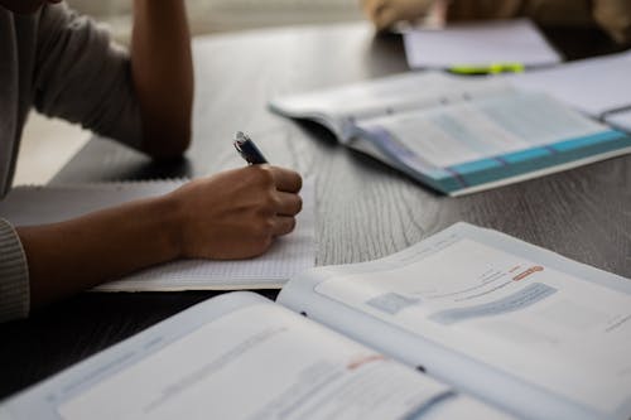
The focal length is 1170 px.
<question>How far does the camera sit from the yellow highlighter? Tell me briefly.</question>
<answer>The z-distance from the camera to the yellow highlighter is 1.81 metres.</answer>
